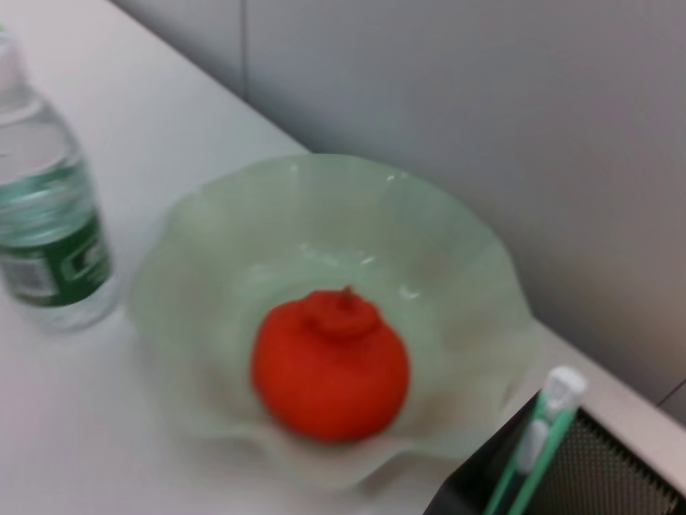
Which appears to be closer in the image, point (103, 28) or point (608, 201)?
point (608, 201)

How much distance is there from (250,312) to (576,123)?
0.219m

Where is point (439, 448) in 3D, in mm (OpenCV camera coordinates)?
(47, 93, 321)

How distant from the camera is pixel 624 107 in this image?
0.338m

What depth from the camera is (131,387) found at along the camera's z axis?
1.221ft

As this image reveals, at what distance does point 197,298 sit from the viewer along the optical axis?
383mm

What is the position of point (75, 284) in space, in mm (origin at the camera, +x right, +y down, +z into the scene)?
(-142, 14, 352)

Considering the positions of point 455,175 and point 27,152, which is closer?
point 27,152

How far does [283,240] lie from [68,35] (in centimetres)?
29.2

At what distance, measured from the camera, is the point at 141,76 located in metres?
0.538

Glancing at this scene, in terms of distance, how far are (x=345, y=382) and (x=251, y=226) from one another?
5.02 inches

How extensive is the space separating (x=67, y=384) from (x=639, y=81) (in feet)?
1.116

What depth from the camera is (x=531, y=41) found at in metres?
0.350

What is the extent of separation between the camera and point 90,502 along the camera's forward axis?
1.089 ft

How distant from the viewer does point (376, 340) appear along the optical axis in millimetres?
341

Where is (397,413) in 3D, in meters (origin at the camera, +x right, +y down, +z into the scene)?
(0.029, 0.085, 0.357)

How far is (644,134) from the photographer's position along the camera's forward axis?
0.340 meters

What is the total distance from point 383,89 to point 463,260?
132 mm

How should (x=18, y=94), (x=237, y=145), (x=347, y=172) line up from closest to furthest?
(x=18, y=94)
(x=347, y=172)
(x=237, y=145)

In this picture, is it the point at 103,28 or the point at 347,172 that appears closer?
the point at 347,172

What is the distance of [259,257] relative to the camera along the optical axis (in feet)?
1.376

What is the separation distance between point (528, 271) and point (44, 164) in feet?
1.022

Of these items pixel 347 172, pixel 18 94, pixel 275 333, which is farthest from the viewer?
pixel 347 172
